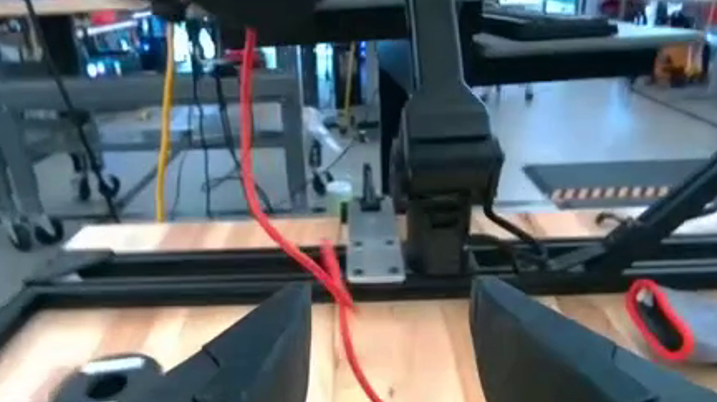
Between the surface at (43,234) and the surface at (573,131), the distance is 294.4 centimetres.
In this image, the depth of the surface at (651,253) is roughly 49.3 centimetres.
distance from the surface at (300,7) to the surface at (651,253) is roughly 48.1 centimetres
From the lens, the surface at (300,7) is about 11.2 centimetres away.
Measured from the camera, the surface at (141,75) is 198.2 centimetres away.
